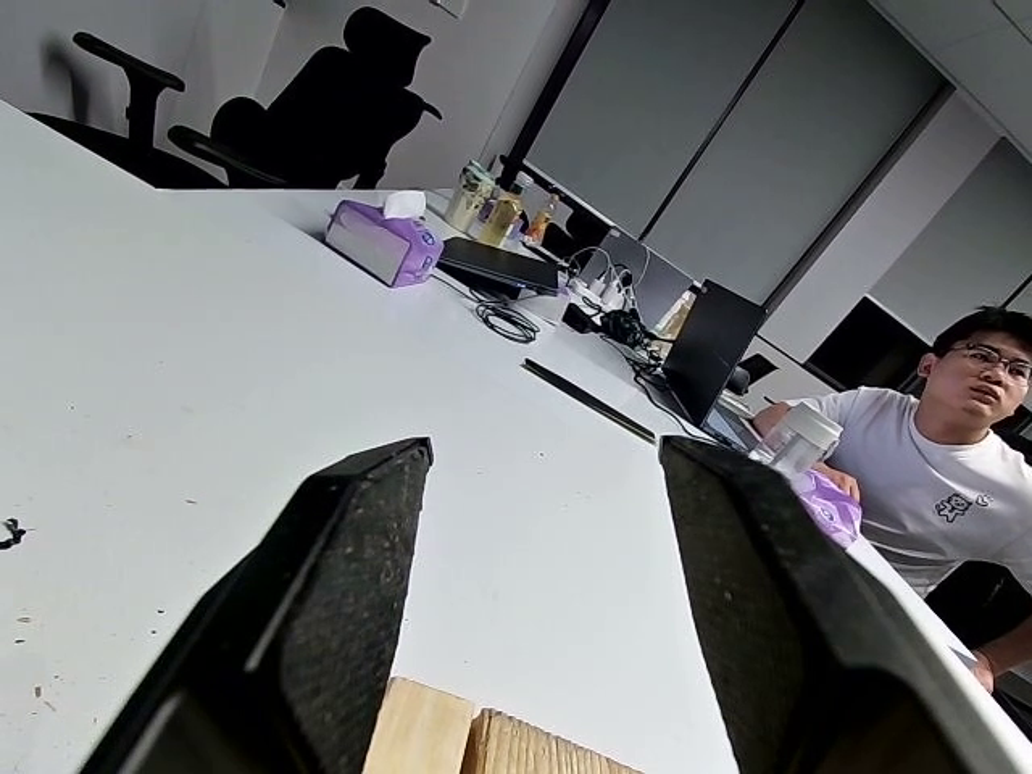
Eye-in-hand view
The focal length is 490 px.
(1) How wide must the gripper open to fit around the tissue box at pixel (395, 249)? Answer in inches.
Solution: 2.7 inches
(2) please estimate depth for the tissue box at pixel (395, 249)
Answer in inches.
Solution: 21.3 inches
